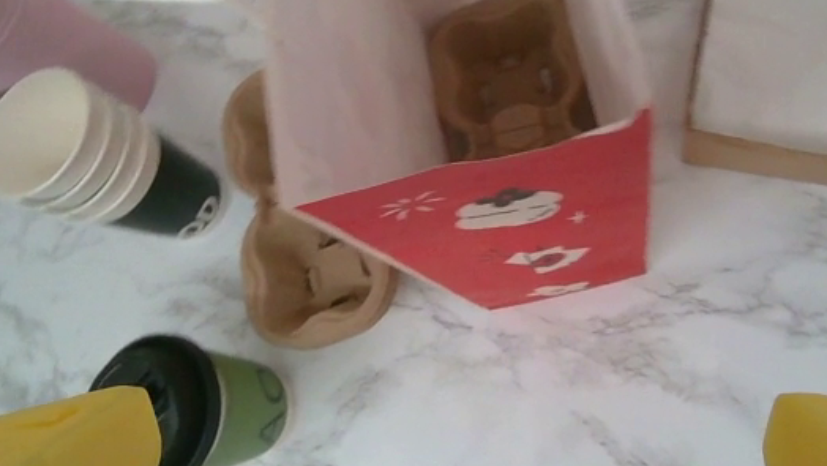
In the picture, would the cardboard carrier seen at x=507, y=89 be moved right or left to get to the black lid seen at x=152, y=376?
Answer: left
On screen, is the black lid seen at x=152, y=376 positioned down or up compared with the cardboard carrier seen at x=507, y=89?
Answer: down
